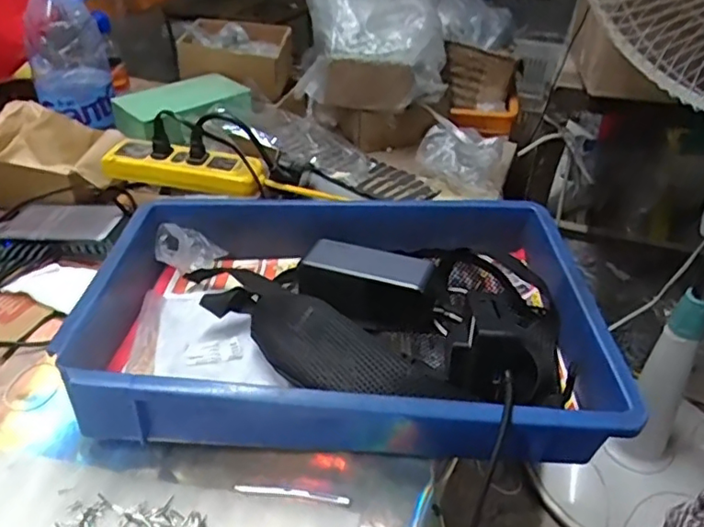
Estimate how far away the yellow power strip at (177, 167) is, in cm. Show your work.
Edges: (102, 158), (264, 182)
Actual size ≈ 19.0 cm
Size in pixels = sqrt((264 - 102)^2 + (182 - 158)^2) = 164 px
Focal length ≈ 590 px
Distance from the camera = focal length * actual size / size in pixels = 590 * 19.0 / 164 = 68.4 cm
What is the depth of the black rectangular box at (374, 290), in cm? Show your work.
Edges: (297, 272), (434, 301)
Actual size ≈ 13.9 cm
Size in pixels = sqrt((434 - 297)^2 + (301 - 272)^2) = 140 px
Distance from the camera = focal length * actual size / size in pixels = 590 * 13.9 / 140 = 58.6 cm
